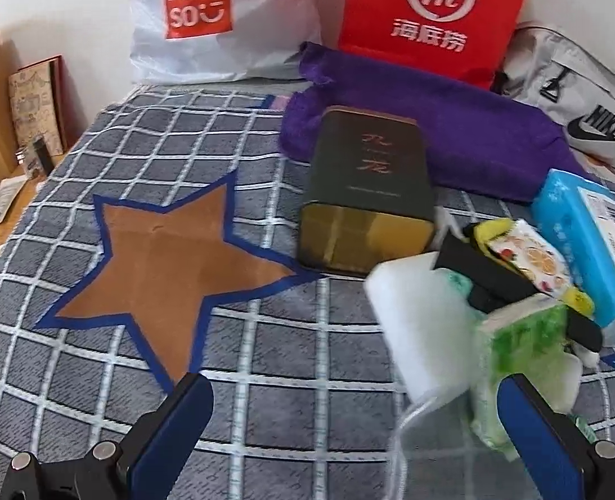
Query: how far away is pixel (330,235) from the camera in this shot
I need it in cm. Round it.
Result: 20 cm
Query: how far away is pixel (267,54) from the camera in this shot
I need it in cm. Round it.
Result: 37 cm
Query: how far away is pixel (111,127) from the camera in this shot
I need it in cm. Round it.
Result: 32 cm
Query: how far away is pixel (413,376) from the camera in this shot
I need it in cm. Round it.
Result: 16 cm
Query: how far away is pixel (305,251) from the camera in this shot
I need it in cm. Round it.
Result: 22 cm
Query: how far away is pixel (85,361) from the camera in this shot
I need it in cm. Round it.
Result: 17 cm
